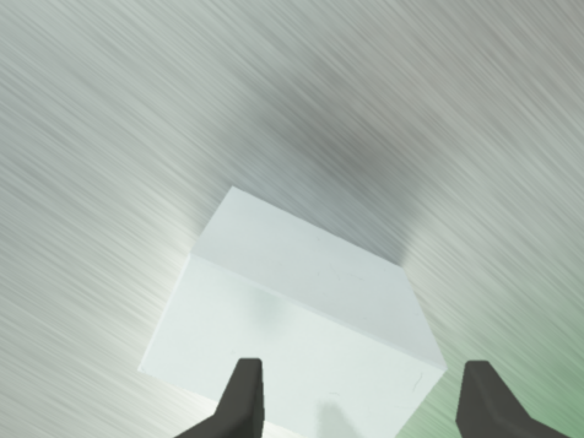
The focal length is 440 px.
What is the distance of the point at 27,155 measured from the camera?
159mm

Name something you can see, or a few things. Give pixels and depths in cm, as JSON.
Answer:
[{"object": "box", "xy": [302, 326], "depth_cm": 10.6}]

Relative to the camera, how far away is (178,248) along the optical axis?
6.60 inches

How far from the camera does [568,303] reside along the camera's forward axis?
169 millimetres

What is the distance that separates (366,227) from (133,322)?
10.0 cm

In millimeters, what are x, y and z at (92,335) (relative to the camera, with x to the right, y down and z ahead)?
(-81, 48, 182)

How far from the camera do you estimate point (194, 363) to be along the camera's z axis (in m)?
0.11

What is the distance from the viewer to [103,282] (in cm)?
17.4

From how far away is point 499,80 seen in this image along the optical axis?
0.14m

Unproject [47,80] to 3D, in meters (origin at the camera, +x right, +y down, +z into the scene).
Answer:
(-0.079, -0.045, 0.150)

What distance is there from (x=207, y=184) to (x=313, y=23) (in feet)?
0.21

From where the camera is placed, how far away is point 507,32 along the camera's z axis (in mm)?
140

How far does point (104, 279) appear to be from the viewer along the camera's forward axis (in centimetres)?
17.3

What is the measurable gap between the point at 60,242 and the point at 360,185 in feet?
0.37
